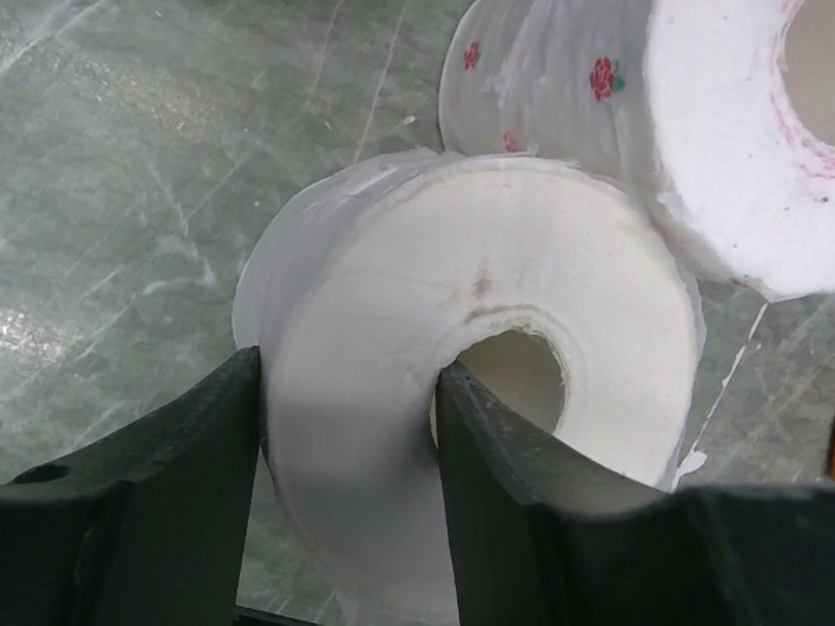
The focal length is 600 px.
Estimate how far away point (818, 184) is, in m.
0.135
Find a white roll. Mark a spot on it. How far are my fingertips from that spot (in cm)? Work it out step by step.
Where the fingertips would meet: pixel (352, 366), depth ≈ 14.9 cm
White roll: pixel (434, 257), depth ≈ 12.6 cm
Forward = object depth - fingertip depth = 12.6 - 14.9 = -2.3 cm
Right of the fingertips ≈ 1.8 cm
Down from the fingertips ≈ -2.5 cm
Distance = √(forward² + right² + down²) = √((-2.3)² + 1.8² + (-2.5)²) = 3.8 cm
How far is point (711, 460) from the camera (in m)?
0.300
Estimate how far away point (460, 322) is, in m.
0.131
